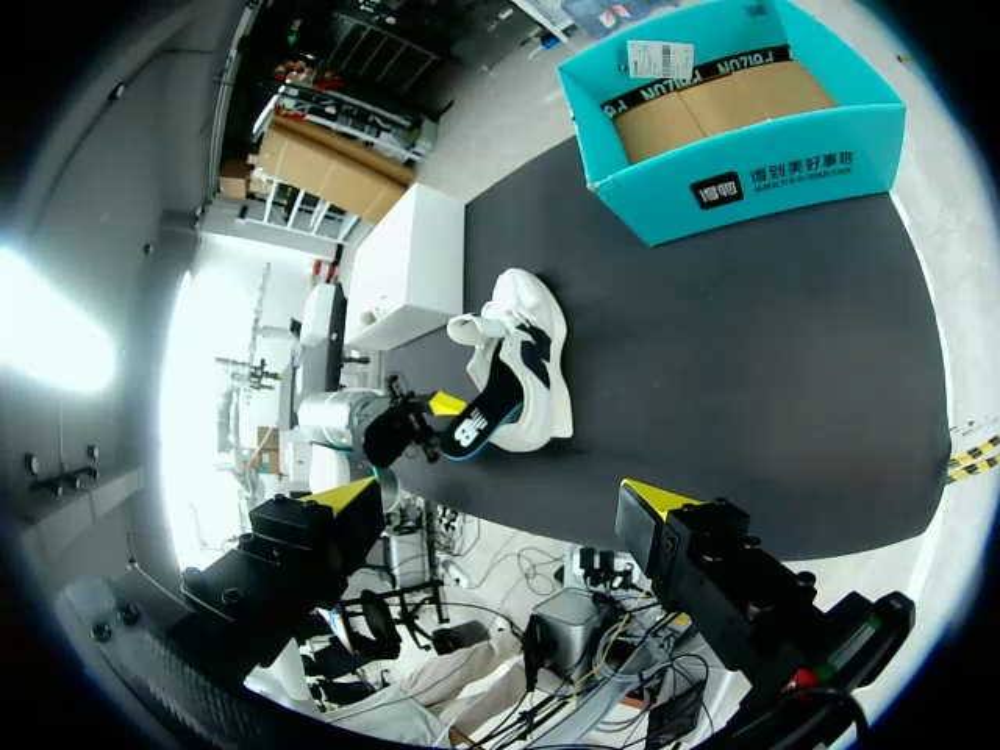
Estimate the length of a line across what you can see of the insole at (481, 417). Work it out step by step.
Physical size ≈ 13.2 cm
Edges: (454, 460), (511, 372)
Apparent size = √((511 − 454)² + (460 − 372)²) = 105 px
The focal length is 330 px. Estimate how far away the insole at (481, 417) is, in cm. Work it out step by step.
Depth = focal length × physical size ÷ apparent size = 330 × 13.2 ÷ 105 = 41.5 cm
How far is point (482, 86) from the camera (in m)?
2.38
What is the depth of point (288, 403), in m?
2.57
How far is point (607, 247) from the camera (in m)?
0.45
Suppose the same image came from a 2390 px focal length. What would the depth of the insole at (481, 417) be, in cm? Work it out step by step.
Depth = focal length × physical size ÷ apparent size = 2390 × 13.2 ÷ 105 = 300.5 cm
